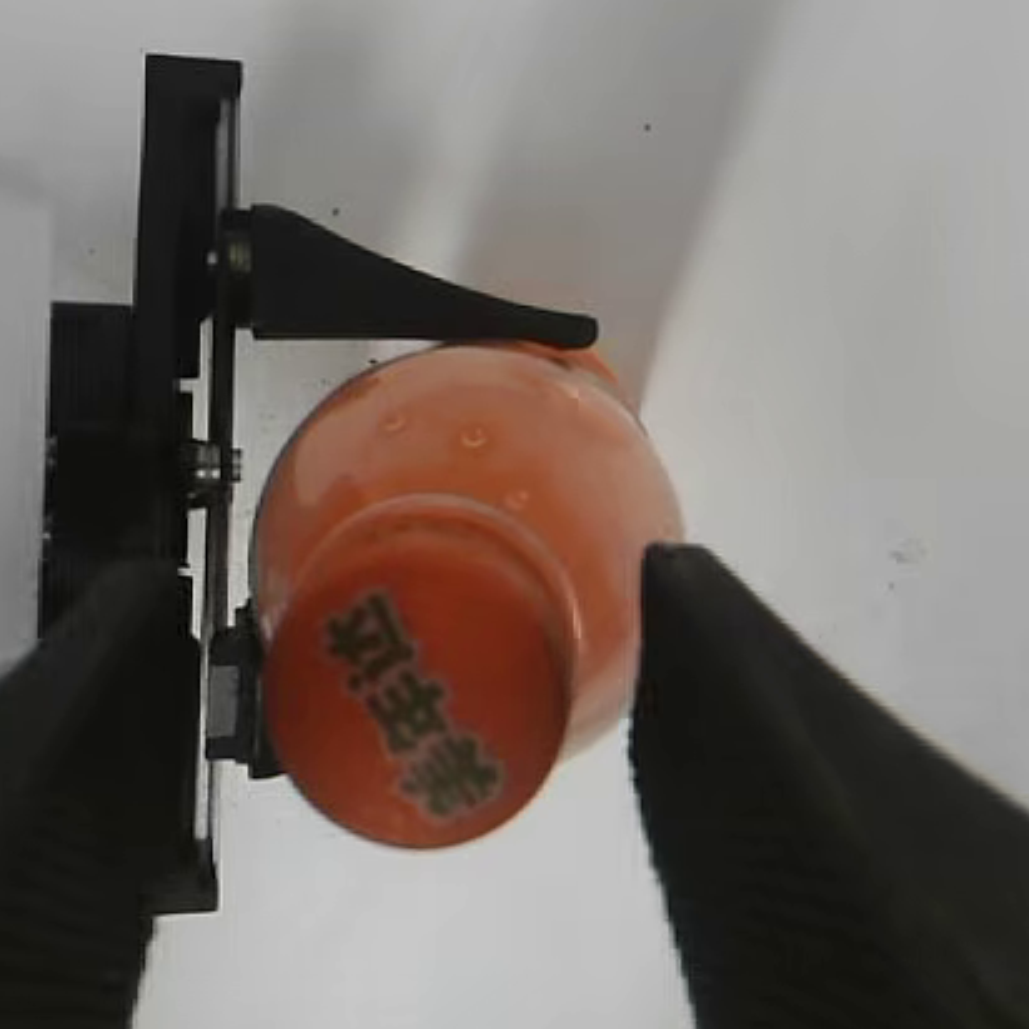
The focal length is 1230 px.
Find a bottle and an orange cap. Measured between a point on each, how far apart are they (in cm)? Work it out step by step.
Bottle: at (386, 637), depth ≈ 11.6 cm
Orange cap: at (414, 682), depth ≈ 11.6 cm
Difference across the image ≈ 0.5 cm
Depth difference = 11.6 - 11.6 = 0.0 cm
Distance = √(difference across the image² + depth difference²) = √(0.5² + 0.0²) = 0.5 cm
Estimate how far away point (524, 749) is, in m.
0.117
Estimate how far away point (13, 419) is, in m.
0.162
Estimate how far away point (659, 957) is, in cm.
37.0
